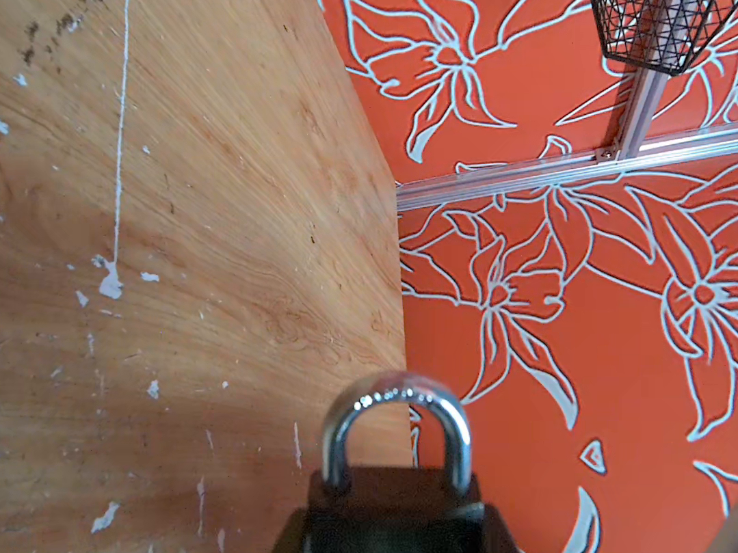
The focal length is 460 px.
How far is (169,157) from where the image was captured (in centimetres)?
21.9

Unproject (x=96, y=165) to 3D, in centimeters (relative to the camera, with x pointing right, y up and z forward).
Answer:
(-10.2, 3.9, 17.8)

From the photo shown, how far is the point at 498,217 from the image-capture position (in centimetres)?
80.9

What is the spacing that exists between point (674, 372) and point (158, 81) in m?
0.725

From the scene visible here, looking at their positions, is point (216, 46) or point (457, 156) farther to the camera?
point (457, 156)

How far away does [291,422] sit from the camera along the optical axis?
30.7 cm

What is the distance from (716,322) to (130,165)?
769mm

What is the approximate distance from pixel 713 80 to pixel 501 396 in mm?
524

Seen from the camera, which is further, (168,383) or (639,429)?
(639,429)

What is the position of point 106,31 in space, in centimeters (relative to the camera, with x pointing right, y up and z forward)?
(-10.7, 9.4, 19.1)

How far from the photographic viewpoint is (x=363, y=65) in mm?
595

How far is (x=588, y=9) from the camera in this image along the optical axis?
52.7 cm

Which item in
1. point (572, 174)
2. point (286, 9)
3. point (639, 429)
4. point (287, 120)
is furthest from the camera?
point (572, 174)

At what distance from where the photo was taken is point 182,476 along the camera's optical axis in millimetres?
202

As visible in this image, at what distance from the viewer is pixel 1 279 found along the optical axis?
5.49 inches

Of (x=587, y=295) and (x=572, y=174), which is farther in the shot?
(x=572, y=174)

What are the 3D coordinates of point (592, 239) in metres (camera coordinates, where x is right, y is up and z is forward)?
(0.372, 0.058, 0.745)

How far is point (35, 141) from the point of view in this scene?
155 millimetres

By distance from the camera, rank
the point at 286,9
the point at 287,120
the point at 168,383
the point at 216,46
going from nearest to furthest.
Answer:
the point at 168,383, the point at 216,46, the point at 287,120, the point at 286,9

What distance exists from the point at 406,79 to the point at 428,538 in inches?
24.25

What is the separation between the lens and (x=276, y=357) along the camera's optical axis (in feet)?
0.975

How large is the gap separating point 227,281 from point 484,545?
0.668 feet

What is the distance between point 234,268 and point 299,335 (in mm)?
90
